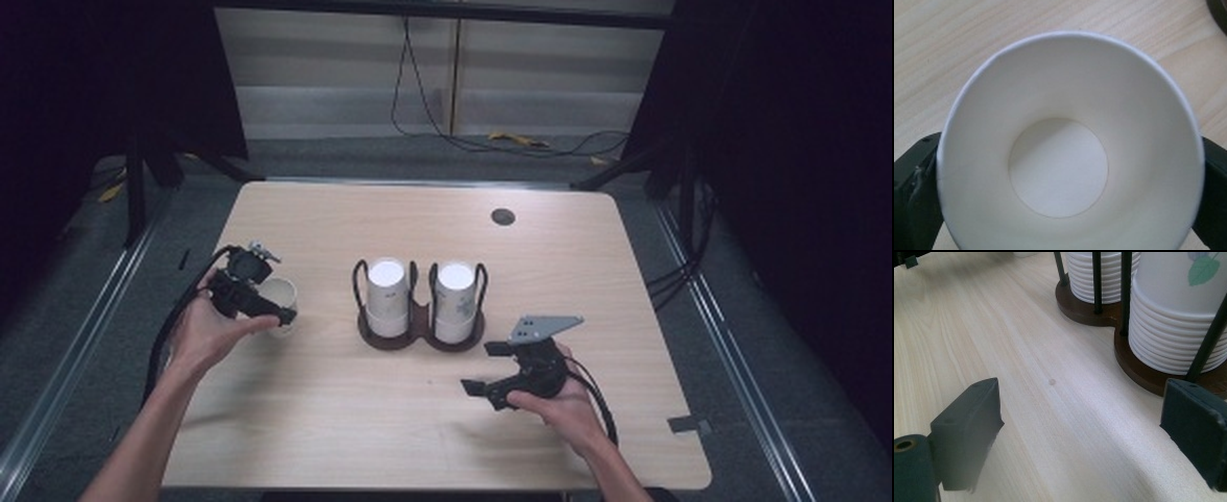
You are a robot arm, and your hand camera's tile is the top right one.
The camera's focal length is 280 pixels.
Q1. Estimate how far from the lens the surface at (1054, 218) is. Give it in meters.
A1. 0.134 m

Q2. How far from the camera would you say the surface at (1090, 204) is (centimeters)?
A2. 14.1 cm

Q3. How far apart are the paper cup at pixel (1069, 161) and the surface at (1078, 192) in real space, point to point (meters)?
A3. 0.016 m

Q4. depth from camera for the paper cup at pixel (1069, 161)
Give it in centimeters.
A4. 14.7 cm

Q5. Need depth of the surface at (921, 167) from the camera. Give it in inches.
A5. 2.8 in

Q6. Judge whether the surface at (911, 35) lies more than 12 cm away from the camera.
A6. yes

